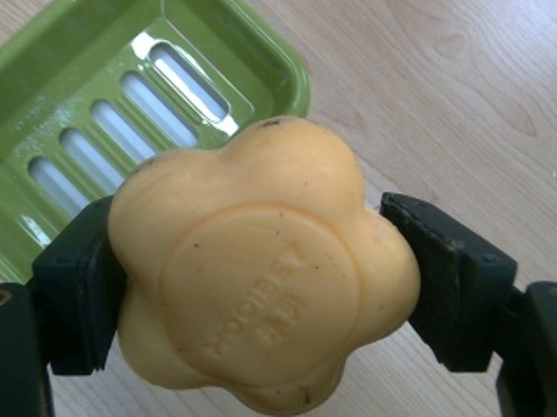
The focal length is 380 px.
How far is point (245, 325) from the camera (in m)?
0.066
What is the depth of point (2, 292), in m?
0.067
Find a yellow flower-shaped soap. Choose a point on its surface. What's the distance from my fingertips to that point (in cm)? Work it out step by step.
Where the fingertips would meet: at (264, 236), depth: about 11.2 cm
Yellow flower-shaped soap: at (273, 269), depth: about 6.3 cm
Forward = object depth - fingertip depth = 6.3 - 11.2 = -4.9 cm
Right of the fingertips: about -0.3 cm
Down from the fingertips: about 0.2 cm
Total distance = sqrt(forward^2 + right^2 + down^2) = sqrt((-4.9)^2 + (-0.3)^2 + 0.2^2) = 4.9 cm
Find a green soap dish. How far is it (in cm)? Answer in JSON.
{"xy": [128, 77], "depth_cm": 15.5}
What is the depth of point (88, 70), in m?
0.153
